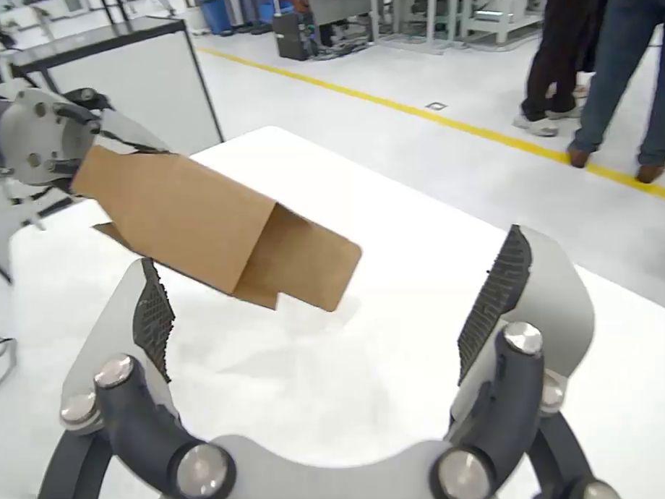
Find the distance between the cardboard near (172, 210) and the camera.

Its depth is about 26 centimetres.

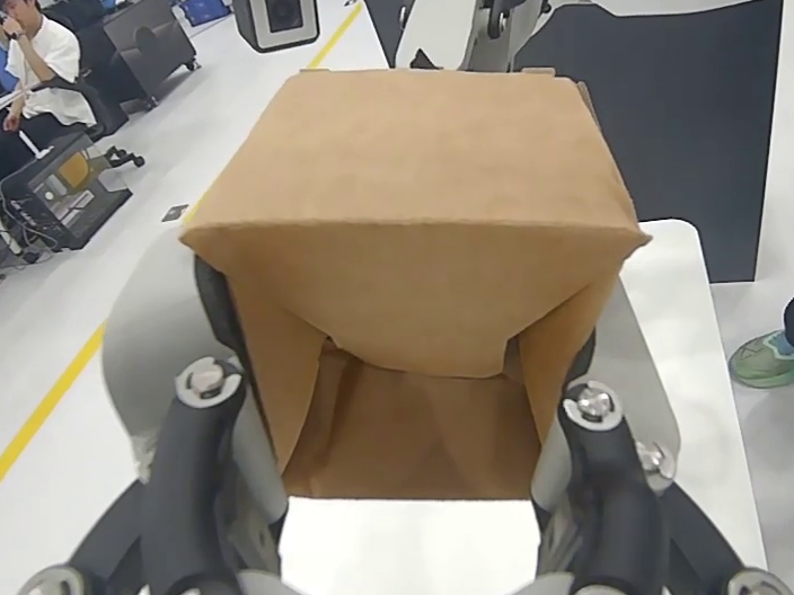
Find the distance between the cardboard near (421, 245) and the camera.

Its depth is about 10 centimetres.

